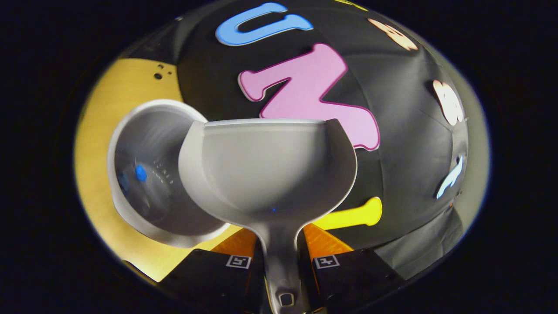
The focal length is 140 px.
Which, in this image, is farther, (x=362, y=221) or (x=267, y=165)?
(x=362, y=221)

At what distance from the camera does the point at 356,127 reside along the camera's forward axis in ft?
0.99

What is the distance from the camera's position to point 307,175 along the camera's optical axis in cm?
15.8

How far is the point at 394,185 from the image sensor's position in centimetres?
32.3

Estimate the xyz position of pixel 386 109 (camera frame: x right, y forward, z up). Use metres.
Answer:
(0.278, 0.263, 0.151)

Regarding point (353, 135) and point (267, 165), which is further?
point (353, 135)

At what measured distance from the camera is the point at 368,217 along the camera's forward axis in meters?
0.37

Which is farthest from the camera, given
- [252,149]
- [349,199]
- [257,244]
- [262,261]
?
[349,199]

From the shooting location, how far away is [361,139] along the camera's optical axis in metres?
0.31

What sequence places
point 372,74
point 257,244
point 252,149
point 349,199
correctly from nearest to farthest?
point 257,244 < point 252,149 < point 372,74 < point 349,199

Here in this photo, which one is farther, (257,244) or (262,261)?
(257,244)

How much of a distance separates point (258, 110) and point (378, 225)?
1.996ft

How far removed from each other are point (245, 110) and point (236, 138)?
0.23 meters

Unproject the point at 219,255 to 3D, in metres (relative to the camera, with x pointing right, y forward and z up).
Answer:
(-0.038, 0.062, -0.068)

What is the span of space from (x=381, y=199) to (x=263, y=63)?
589mm

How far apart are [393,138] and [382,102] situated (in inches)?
4.48

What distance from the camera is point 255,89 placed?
31.6cm

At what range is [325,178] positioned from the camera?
156 mm

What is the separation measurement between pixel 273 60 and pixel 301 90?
127mm

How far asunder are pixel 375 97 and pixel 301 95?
195 mm

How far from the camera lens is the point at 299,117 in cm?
32.1

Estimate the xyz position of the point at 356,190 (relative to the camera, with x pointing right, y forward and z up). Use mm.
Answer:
(225, 357, -99)

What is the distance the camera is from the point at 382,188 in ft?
1.13
